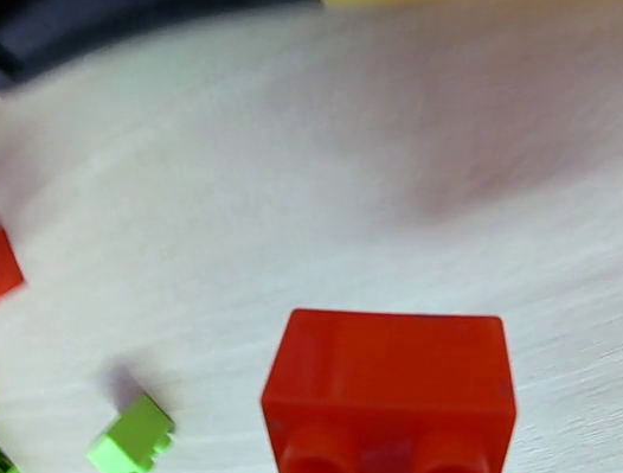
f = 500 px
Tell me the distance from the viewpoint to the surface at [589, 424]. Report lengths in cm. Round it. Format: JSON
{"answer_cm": 14}
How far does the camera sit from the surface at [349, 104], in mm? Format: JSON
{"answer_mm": 136}
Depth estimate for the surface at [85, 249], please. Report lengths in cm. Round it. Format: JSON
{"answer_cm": 19}
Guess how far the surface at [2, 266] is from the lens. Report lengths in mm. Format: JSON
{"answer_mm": 205}
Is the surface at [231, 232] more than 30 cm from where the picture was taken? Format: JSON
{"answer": false}
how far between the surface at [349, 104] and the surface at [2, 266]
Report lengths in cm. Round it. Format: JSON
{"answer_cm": 18}
